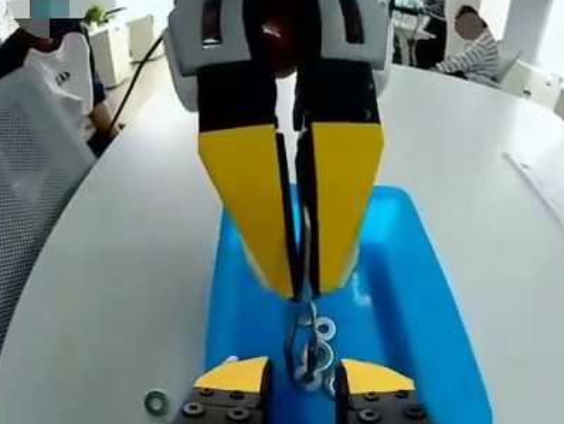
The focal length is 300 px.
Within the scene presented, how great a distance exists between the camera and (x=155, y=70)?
125.29 inches

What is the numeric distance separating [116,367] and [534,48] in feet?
16.293

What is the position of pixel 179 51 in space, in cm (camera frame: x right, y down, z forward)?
(-3.3, -5.0, 8.0)

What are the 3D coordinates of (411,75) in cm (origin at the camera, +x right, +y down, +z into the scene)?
(30.9, -33.9, 63.1)

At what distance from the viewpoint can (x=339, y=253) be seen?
7.8cm

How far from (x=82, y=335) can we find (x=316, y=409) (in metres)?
0.159

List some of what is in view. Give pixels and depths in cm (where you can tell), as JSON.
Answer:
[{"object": "container", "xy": [418, 307], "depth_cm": 15.8}, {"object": "loose washer", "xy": [158, 403], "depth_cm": 13.4}, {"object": "washers", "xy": [322, 359]}]

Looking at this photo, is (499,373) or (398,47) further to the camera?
(398,47)

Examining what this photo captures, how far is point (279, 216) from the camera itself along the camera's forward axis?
7.6 cm

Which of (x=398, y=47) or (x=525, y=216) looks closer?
(x=525, y=216)

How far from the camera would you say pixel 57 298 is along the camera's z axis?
0.581 ft

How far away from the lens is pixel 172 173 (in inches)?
11.51

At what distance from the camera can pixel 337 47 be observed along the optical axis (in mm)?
82

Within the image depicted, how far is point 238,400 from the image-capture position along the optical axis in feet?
0.249

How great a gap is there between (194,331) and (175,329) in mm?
13

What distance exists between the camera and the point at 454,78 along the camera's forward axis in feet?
2.271

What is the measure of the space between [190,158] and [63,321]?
0.211 meters
